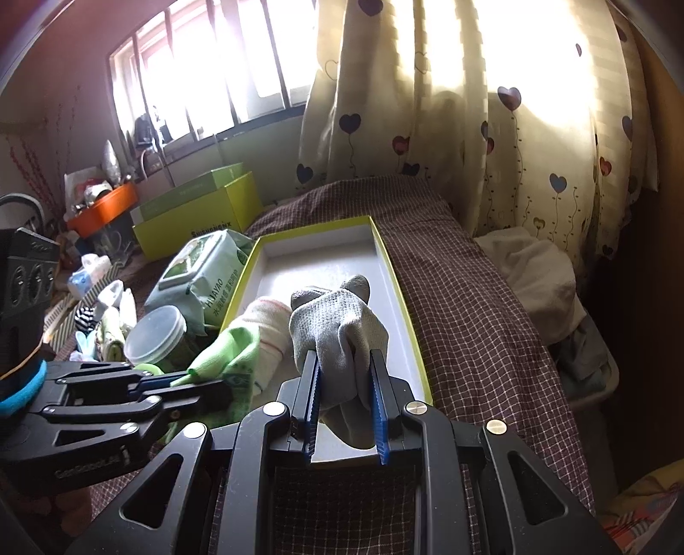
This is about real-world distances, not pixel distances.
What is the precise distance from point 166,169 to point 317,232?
615 mm

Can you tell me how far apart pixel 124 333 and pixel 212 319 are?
0.496 feet

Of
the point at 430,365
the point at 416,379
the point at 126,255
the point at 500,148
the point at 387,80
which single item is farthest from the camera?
the point at 126,255

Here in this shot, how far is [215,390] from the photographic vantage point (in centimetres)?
12.9

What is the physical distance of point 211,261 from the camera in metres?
0.27

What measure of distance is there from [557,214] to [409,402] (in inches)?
27.71

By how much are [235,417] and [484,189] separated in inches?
26.49

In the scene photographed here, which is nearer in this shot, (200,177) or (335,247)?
(335,247)

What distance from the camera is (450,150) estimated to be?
51.4cm

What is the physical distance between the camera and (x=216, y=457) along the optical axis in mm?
62

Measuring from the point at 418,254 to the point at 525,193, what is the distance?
0.51m

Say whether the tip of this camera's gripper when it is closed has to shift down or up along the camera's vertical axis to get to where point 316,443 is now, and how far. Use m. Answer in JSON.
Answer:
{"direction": "down", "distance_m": 0.067}

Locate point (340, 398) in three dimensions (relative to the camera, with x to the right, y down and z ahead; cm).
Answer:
(-0.1, 4.7, 10.6)

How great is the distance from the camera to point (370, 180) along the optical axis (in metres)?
0.45

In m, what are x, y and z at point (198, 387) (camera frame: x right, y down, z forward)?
(-0.078, 0.053, 0.121)

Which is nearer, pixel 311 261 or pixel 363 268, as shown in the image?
pixel 363 268

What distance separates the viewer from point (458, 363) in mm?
182

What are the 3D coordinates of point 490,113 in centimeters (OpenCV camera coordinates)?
(35.3, -41.8, 44.3)

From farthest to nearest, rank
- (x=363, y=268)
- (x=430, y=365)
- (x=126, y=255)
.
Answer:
(x=126, y=255), (x=363, y=268), (x=430, y=365)

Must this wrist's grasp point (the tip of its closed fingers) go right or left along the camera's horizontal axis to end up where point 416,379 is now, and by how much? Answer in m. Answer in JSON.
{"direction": "right", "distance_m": 0.048}

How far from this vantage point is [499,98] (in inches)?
16.27

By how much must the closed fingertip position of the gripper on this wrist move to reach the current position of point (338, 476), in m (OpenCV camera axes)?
(-0.003, 0.080, 0.005)

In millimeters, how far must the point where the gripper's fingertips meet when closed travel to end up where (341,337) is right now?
26

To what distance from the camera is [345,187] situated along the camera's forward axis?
0.43 meters

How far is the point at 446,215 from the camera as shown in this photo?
1.244 ft

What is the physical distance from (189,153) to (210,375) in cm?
71.2

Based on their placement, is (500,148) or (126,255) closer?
(500,148)
